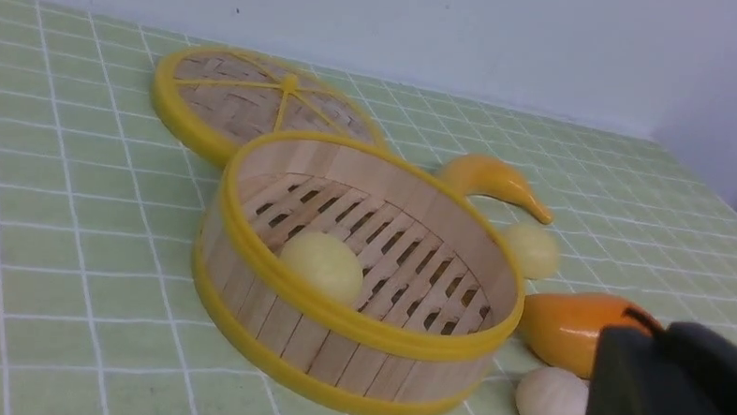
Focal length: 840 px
Q1. Report the depth value at point <236, 199>.
A1. Point <236, 199> sits about 0.52 metres away.

Q2. How far off is point <73, 243> from whoever took this picture?
A2. Somewhere near 0.53 metres.

Q3. I'd like the distance from the camera to point <379, 306>.
A3. About 0.56 metres from the camera.

Q4. From where the camera stands, is point <413, 336> or point <434, 323> closer?
A4. The nearer one is point <413, 336>.

Q5. Which is more close to camera, point <384, 101> or point <360, 296>?
A5. I'd say point <360, 296>.

Q6. Compute the norm of the vector from point <384, 101> to point <379, 306>.
A6. Roughly 0.41 metres.

